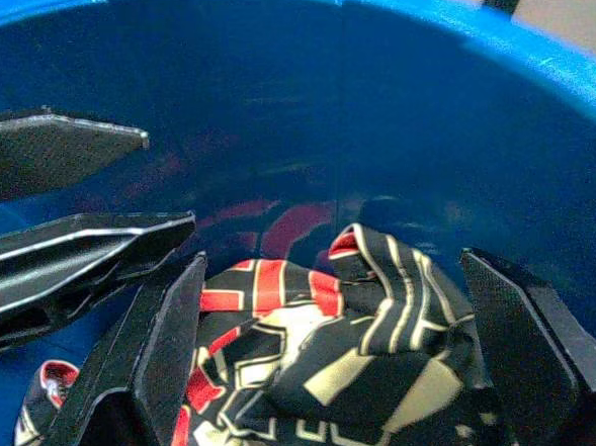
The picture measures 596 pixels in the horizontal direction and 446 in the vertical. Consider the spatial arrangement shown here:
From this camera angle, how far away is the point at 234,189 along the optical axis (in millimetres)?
230

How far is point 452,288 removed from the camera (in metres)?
0.213

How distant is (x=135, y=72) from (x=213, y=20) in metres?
0.037

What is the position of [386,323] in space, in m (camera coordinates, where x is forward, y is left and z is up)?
(0.230, -0.049, -0.056)

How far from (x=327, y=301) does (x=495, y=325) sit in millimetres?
174

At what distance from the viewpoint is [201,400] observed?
24.3cm

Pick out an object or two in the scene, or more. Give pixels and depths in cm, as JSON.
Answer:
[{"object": "cloth", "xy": [314, 368], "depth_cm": 22.8}]

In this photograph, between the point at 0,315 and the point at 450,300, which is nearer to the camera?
the point at 0,315

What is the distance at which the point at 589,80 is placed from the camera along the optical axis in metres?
0.111

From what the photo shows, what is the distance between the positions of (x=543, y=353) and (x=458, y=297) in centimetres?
14.4

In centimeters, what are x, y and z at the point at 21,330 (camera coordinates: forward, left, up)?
(9.0, 6.0, -2.3)

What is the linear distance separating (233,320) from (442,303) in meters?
0.129

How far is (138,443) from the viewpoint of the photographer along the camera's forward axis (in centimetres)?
7.0

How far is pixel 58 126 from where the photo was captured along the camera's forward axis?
0.424ft

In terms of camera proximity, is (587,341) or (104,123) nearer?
(587,341)

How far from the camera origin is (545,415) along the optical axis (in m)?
0.073

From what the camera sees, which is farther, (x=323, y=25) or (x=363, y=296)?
(x=363, y=296)

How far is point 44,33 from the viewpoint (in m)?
0.141
